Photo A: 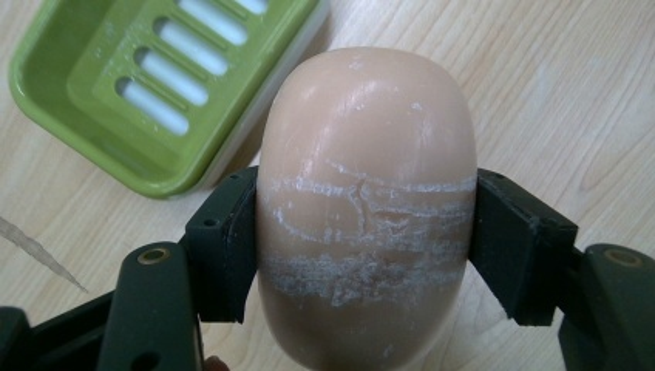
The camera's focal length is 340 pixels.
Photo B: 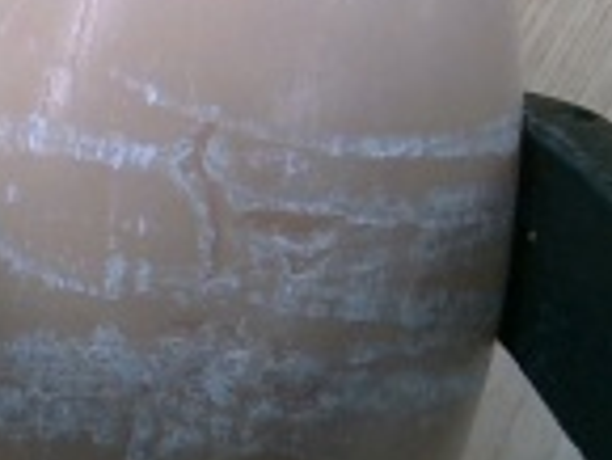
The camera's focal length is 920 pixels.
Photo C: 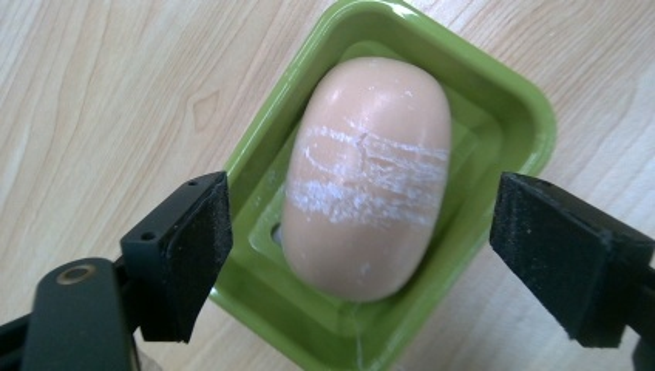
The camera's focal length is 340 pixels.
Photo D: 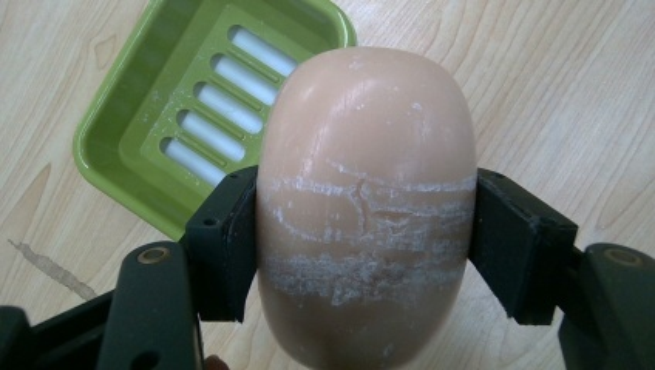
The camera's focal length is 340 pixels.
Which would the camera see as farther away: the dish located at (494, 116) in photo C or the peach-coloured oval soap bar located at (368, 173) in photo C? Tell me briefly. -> the dish
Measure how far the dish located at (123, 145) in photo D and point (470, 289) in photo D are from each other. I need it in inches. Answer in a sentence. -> The distance is about 7.8 in.
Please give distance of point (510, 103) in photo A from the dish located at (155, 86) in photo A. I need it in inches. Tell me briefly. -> Around 6.9 in.
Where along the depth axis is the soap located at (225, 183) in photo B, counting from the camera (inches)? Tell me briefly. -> 2.6 in from the camera.
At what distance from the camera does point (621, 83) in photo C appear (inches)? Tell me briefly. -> Around 5.3 in.
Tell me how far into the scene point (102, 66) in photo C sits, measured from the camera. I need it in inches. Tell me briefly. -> Maybe 6.4 in.
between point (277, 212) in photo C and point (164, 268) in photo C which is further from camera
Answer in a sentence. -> Point (277, 212) in photo C is further away.
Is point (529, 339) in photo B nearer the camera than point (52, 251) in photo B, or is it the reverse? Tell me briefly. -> Closer: point (52, 251) in photo B
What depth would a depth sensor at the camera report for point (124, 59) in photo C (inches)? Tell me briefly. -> 6.4 in or so.
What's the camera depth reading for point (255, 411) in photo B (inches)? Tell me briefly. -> 2.8 in or so.
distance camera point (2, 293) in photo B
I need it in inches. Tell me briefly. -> 2.7 in or so.
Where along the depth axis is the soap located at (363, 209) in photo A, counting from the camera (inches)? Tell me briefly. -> About 2.6 in.
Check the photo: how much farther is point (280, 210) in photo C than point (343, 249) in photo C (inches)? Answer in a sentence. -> My estimate is 1.6 in.
